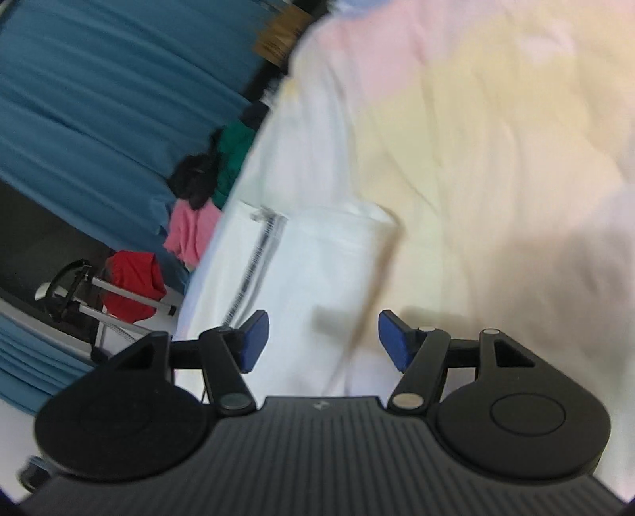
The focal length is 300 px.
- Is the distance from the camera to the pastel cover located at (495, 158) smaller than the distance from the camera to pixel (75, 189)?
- yes
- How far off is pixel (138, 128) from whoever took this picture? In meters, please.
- 1.154 m
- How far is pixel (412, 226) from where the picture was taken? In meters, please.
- 0.191 m
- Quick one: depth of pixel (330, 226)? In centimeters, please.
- 23.3 cm
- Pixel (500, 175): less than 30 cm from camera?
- yes
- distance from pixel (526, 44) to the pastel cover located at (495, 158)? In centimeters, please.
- 11.5 cm
